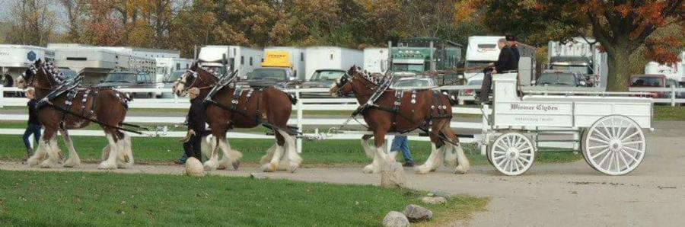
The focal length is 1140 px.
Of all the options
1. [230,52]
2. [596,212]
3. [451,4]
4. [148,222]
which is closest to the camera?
[148,222]

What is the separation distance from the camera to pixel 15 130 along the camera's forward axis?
82.6 ft

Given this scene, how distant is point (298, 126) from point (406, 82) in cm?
701

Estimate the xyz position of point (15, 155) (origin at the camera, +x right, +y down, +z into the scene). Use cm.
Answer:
(-680, 88, 2370)

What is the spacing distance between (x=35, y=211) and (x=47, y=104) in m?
9.35

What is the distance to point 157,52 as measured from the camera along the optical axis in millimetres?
62500

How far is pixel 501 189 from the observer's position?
1773 centimetres

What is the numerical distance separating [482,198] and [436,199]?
1.35 m

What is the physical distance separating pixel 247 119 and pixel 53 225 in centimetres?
995

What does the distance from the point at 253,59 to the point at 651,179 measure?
43.6 m

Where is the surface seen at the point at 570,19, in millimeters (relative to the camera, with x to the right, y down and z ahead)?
(8049, -3319, 40250)

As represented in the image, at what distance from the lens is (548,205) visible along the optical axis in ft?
51.2

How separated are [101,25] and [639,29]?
4257 cm

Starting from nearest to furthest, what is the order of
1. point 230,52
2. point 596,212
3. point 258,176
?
1. point 596,212
2. point 258,176
3. point 230,52

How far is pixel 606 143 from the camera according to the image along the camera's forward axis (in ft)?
65.5

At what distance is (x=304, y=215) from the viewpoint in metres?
13.2

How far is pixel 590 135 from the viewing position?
19.9 metres

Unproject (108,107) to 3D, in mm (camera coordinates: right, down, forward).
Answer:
(-4254, -104, 20719)

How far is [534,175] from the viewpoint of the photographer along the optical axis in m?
20.3

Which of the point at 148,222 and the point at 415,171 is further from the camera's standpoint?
the point at 415,171

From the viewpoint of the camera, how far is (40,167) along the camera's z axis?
20.4 m

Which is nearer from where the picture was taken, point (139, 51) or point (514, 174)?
point (514, 174)
